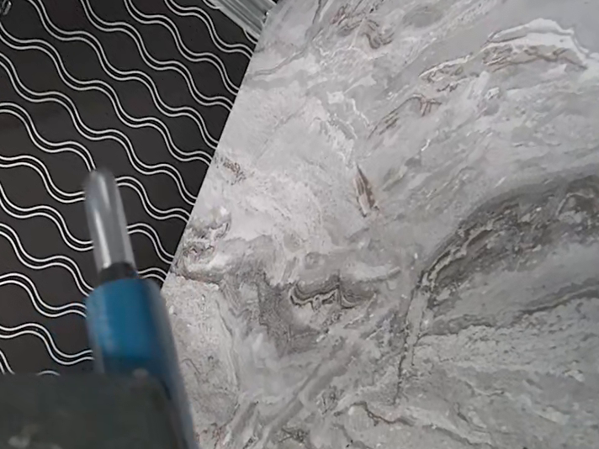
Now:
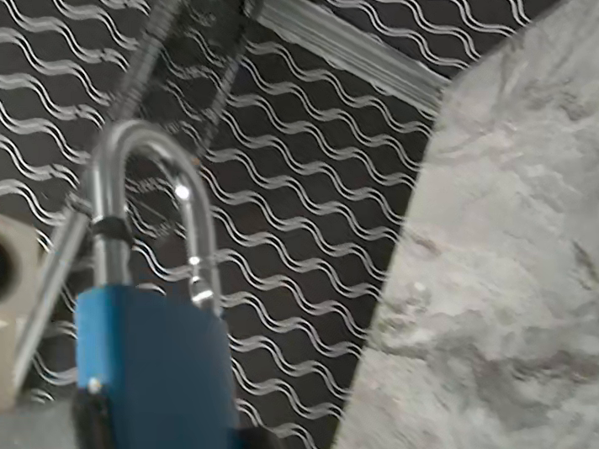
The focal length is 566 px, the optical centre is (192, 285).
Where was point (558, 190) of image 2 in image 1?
[351, 117]
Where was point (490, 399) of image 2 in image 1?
[269, 324]
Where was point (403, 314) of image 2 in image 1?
[205, 238]
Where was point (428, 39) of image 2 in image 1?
out of view
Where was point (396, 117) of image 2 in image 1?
[221, 34]
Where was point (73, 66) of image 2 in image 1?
out of view
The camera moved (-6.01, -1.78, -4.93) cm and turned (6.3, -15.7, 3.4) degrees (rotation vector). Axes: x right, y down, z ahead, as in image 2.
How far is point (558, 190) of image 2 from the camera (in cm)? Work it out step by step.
Match in image 1: (351, 117)
Lens distortion: small, but non-square pixels can throw off triangulation
Depth by eye ≈ 48.5 cm
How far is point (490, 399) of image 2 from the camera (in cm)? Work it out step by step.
Match in image 1: (269, 324)
Lens distortion: small, but non-square pixels can throw off triangulation
Depth by eye ≈ 46.4 cm
